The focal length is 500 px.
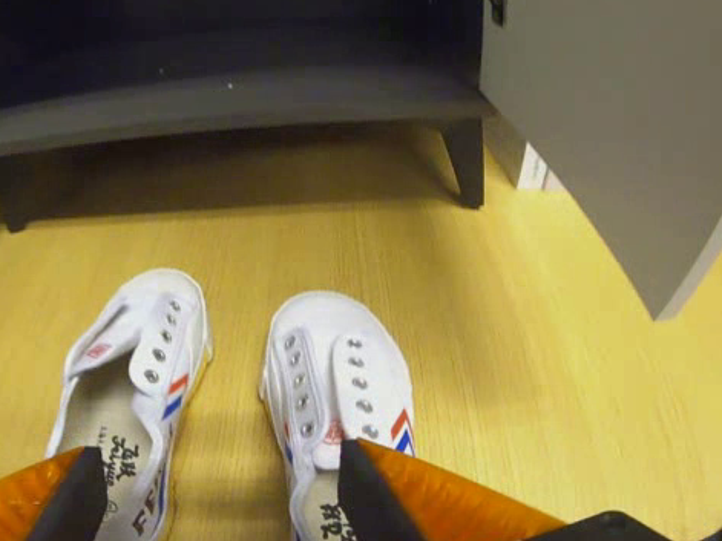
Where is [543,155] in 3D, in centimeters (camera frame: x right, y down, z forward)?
(12.3, -7.9, 29.7)

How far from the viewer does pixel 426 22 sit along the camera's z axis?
550 millimetres

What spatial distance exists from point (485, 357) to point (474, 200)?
183 millimetres

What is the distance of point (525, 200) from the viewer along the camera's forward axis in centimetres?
48.4

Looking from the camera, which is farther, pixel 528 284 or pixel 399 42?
pixel 399 42

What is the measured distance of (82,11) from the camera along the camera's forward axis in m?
0.505

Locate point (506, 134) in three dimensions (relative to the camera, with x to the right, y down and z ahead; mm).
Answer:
(164, -157, 492)

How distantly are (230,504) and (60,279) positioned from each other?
0.908ft

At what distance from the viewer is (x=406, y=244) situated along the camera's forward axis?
431 mm

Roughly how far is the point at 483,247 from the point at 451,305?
81 mm

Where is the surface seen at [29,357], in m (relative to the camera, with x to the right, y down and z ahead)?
(-0.251, 0.084, 0.313)

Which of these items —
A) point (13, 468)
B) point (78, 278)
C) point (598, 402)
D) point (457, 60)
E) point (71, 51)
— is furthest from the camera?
point (71, 51)

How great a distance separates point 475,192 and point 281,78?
0.215 metres

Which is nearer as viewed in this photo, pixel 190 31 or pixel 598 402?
pixel 598 402

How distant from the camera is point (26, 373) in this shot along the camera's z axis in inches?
11.86

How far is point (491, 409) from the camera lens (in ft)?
1.037

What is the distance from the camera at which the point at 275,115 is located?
0.360 meters

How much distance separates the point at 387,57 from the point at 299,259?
0.247 meters

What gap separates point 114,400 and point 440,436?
210 mm

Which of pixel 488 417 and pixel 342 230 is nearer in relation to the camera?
pixel 488 417

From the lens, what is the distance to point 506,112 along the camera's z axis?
0.337m

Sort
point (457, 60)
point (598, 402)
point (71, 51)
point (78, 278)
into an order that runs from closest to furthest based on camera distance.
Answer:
1. point (598, 402)
2. point (78, 278)
3. point (457, 60)
4. point (71, 51)

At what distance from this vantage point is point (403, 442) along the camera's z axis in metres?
0.238
